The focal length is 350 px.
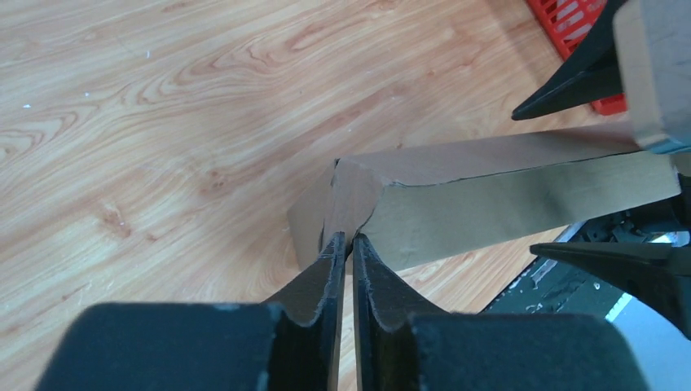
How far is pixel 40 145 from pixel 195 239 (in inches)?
5.81

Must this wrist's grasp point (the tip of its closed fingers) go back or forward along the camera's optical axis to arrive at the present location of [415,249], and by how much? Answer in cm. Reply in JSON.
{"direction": "forward", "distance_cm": 2.8}

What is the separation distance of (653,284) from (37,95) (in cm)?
43.7

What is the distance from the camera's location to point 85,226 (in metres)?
0.29

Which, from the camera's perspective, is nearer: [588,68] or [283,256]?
[588,68]

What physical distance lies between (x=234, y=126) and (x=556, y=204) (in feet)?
0.93

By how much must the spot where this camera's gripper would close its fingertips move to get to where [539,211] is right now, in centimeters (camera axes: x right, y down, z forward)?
(11.1, -1.0, 5.6)

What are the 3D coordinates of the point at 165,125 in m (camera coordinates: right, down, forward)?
(-0.173, -0.069, 0.325)

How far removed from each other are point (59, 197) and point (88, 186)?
0.02 metres

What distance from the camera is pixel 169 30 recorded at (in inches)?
13.34

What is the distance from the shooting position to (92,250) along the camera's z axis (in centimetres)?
29.2

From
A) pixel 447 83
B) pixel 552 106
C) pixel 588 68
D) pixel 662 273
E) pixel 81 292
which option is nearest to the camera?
pixel 662 273

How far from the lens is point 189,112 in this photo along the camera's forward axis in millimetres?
334

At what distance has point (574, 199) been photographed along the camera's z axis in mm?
214

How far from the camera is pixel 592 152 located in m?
0.20

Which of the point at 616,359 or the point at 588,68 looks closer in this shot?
the point at 616,359

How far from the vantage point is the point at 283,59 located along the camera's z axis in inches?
14.59

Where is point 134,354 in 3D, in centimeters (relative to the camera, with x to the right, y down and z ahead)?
(-1.9, 1.4, 3.0)

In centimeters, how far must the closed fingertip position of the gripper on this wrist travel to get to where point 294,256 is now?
20.5

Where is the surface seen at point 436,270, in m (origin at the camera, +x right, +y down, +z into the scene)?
(0.093, 0.079, 0.388)

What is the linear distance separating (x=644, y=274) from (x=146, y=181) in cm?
35.2

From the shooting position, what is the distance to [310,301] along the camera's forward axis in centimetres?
7.8

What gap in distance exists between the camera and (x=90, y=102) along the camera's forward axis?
309 mm

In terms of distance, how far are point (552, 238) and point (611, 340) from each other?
477 mm

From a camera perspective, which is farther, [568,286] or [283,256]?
[568,286]

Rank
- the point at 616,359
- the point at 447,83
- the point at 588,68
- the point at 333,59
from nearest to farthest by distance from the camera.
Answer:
the point at 616,359
the point at 588,68
the point at 333,59
the point at 447,83

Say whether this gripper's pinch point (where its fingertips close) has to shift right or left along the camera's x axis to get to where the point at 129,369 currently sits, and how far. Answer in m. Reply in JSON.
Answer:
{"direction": "left", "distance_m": 0.018}
